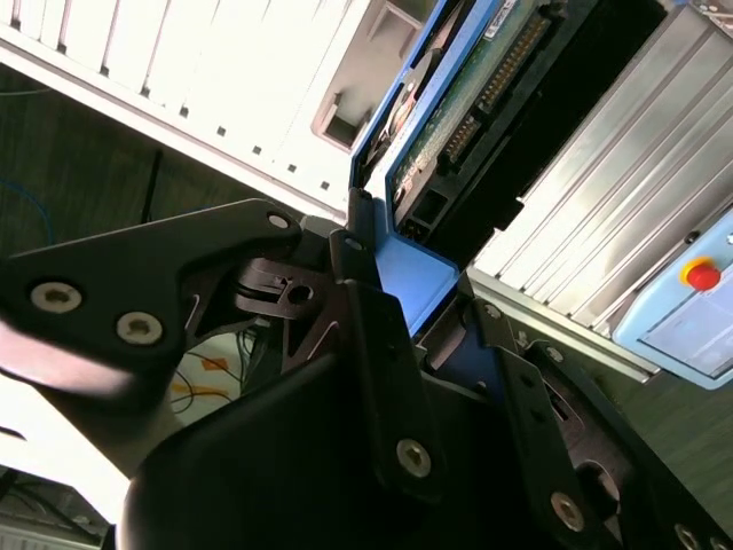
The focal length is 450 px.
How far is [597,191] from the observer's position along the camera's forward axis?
0.497 metres

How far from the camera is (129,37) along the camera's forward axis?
0.419m

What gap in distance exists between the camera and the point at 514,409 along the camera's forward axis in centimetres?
8.9

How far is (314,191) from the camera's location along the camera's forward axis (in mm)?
501

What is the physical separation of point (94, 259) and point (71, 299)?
1.0cm

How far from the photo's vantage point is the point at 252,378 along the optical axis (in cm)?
131.6

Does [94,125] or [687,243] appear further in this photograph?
[94,125]

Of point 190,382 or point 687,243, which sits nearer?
point 687,243

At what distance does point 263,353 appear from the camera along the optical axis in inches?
49.70

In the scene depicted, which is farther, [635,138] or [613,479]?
[635,138]

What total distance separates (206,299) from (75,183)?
1.555 metres

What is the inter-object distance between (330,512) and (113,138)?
1.486 m

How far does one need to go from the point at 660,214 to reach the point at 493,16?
0.481 meters

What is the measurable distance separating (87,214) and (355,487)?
1.629 metres

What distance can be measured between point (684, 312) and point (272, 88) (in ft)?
1.750

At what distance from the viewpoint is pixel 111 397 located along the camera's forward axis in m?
0.066

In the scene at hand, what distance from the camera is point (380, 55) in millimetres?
416

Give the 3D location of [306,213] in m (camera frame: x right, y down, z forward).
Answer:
(-0.066, -0.066, 0.509)

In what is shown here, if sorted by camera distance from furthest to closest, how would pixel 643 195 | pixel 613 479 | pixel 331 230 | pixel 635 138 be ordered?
pixel 643 195 → pixel 635 138 → pixel 331 230 → pixel 613 479

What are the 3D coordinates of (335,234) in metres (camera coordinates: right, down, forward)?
(-0.008, -0.010, 0.119)

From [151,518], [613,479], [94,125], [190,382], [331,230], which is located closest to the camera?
[151,518]

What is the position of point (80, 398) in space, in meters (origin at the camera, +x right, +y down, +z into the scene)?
(-0.042, 0.019, 0.066)

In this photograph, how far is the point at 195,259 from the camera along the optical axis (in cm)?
8.7
